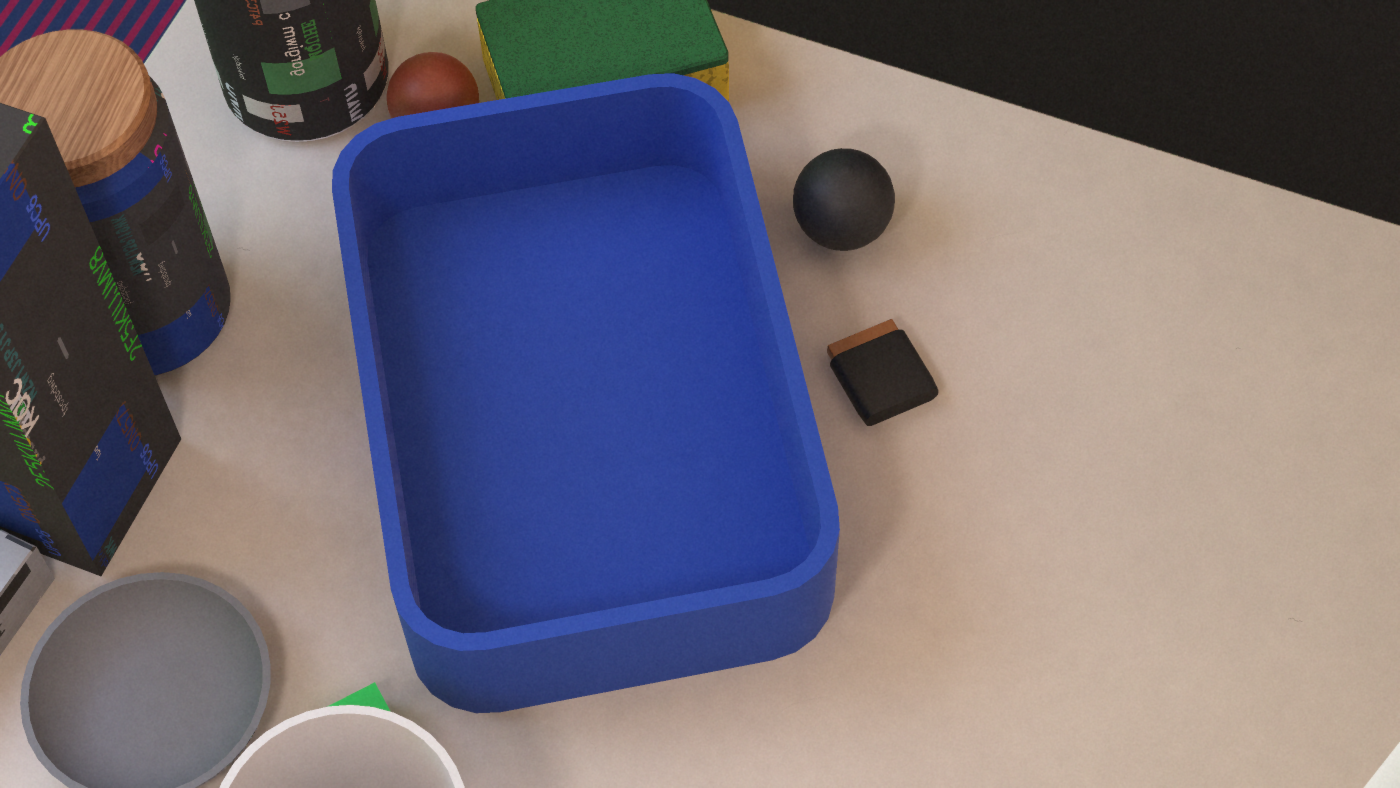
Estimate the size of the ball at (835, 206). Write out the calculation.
Real size ≈ 4.2 cm
Edge pixels: (807, 235), (879, 163)
Size in the image = √((879 − 807)² + (235 − 163)²) = 102 px
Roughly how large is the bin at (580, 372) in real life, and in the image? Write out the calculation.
Real size ≈ 25.0 cm
Edge pixels: (527, 95), (640, 685)
Size in the image = √((640 − 527)² + (685 − 95)²) = 601 px
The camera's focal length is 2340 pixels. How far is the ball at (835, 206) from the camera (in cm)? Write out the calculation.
Distance = focal length × real size ÷ size in the image = 2340 × 4.2 ÷ 102 = 96.4 cm
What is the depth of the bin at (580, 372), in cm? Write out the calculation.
Distance = focal length × real size ÷ size in the image = 2340 × 25.0 ÷ 601 = 97.3 cm
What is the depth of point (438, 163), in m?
0.981
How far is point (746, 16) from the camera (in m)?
1.487
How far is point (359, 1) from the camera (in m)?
0.975
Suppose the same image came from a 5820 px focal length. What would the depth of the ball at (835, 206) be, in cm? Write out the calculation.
Distance = focal length × real size ÷ size in the image = 5820 × 4.2 ÷ 102 = 239.6 cm
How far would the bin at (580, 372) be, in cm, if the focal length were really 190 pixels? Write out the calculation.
Distance = focal length × real size ÷ size in the image = 190 × 25.0 ÷ 601 = 7.9 cm
